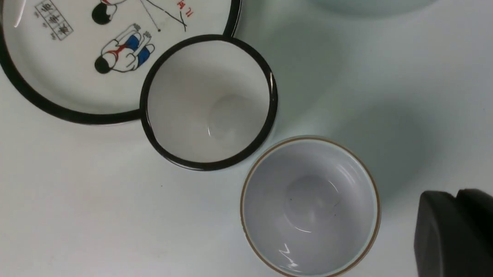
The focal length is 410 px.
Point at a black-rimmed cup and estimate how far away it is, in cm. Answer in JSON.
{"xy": [209, 94], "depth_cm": 28.1}
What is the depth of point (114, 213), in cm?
29.8
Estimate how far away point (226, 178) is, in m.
0.297
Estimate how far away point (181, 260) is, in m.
0.289
